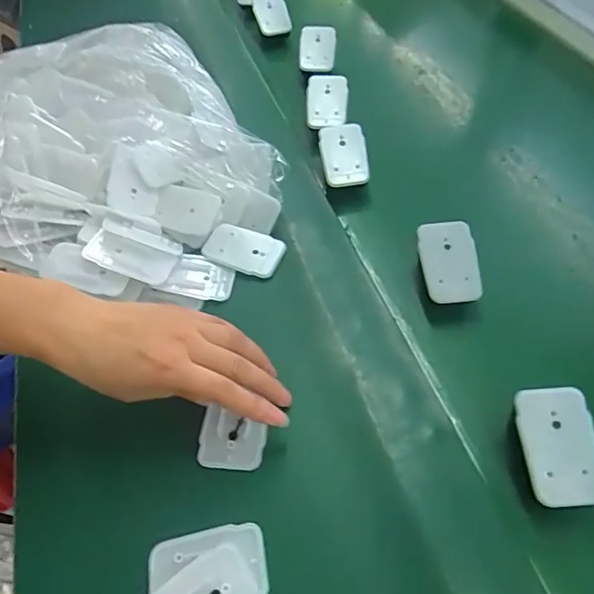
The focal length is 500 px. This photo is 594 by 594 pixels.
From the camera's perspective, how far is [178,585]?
294 mm

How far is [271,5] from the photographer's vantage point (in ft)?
2.210

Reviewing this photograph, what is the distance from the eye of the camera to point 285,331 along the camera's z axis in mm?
414

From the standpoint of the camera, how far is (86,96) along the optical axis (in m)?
0.486

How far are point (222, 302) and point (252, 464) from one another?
143mm

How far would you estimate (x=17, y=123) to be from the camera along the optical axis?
1.476 ft

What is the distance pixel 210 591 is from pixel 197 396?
0.112 m

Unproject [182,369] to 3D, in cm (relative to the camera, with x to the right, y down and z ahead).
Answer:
(-7.2, 4.6, 31.4)

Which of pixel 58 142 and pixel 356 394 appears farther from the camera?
pixel 58 142

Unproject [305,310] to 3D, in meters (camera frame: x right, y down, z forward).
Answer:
(0.007, 0.011, 0.422)

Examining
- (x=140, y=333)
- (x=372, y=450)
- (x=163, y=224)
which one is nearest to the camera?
(x=140, y=333)

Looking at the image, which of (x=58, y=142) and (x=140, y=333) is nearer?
(x=140, y=333)

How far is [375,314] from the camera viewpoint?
0.407 m

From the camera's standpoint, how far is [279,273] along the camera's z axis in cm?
44.3

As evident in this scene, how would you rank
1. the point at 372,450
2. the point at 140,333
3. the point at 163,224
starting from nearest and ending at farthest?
the point at 140,333 → the point at 372,450 → the point at 163,224

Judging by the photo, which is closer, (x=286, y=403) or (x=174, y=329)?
(x=174, y=329)

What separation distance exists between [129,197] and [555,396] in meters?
0.375

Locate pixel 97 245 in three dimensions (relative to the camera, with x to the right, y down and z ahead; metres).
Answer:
(-0.169, -0.043, 0.424)

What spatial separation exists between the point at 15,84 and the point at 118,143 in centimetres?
15.1

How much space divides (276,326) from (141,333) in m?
0.129

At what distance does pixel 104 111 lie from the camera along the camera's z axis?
47.6 centimetres

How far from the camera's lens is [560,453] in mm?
306

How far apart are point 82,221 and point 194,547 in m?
0.288
